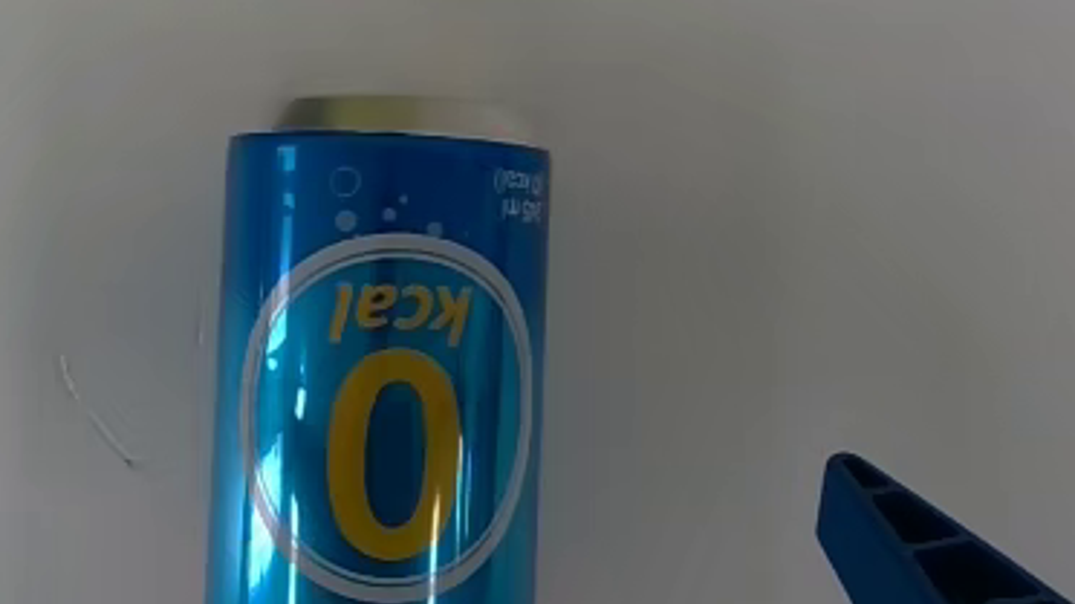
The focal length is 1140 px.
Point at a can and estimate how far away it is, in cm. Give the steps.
Location: (377, 576)
Opposite edges: (206, 570), (532, 583)
Span in the image = √((532 - 206)² + (583 - 570)²) = 326 px
True span ≈ 5.0 cm
Depth = focal length × true span / span in the image = 1140 × 5.0 / 326 = 17.5 cm
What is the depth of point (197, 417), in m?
0.215
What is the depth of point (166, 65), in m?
0.219
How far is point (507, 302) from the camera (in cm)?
16.8
